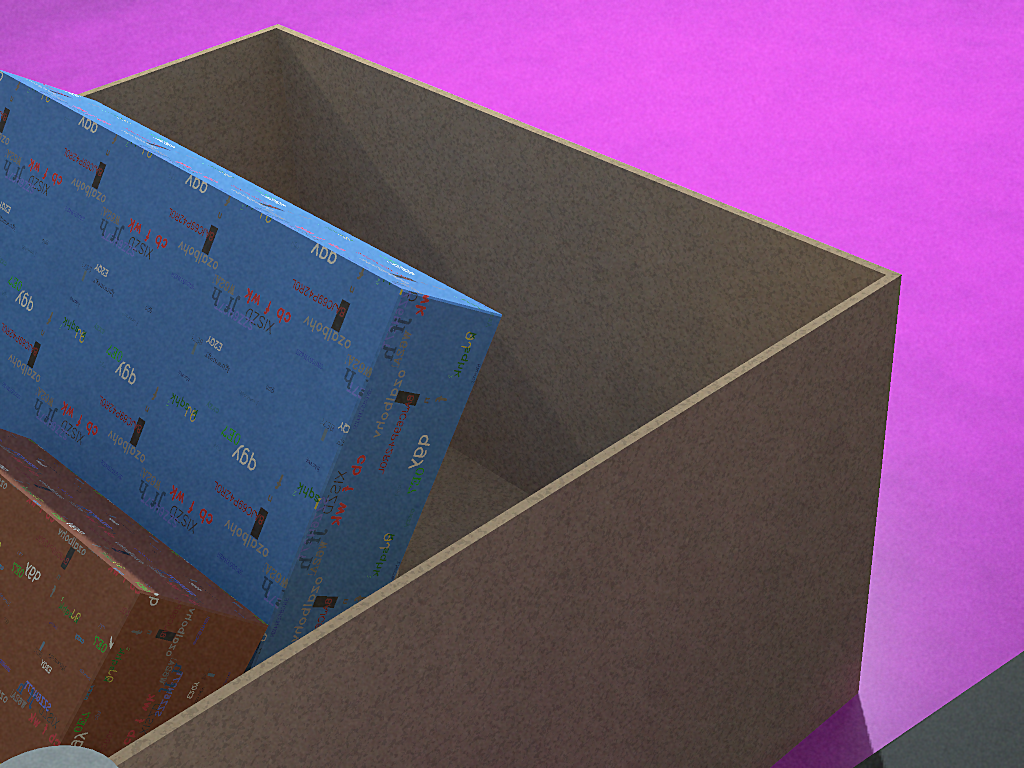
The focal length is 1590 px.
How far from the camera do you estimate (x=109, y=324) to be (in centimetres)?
64.1

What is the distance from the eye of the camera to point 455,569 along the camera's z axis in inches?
18.97

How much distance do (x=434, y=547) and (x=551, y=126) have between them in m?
0.52

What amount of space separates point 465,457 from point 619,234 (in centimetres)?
21.9

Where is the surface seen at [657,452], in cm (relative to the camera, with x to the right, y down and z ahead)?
(4.9, 2.3, 53.4)

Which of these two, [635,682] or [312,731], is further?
[635,682]

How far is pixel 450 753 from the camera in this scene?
518 millimetres

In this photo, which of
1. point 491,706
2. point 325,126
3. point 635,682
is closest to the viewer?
point 491,706

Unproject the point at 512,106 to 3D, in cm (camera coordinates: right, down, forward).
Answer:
(0.0, -22.4, 128.5)

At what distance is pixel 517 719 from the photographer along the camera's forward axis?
537 millimetres

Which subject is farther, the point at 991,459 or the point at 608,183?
the point at 991,459

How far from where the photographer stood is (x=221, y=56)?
83.1 centimetres

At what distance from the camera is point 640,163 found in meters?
1.19

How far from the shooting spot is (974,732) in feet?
2.25

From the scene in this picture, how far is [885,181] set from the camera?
1145 mm

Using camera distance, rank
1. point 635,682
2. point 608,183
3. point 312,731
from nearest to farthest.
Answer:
point 312,731 → point 635,682 → point 608,183

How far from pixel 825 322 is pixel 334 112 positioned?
1.168 ft

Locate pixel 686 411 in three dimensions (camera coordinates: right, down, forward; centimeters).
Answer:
(5.9, 0.9, 53.7)

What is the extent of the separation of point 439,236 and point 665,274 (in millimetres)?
160

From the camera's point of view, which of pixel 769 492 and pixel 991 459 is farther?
pixel 991 459

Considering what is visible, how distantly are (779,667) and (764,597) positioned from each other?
0.05 metres

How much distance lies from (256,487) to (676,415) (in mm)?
155

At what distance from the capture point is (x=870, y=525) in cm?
66.8
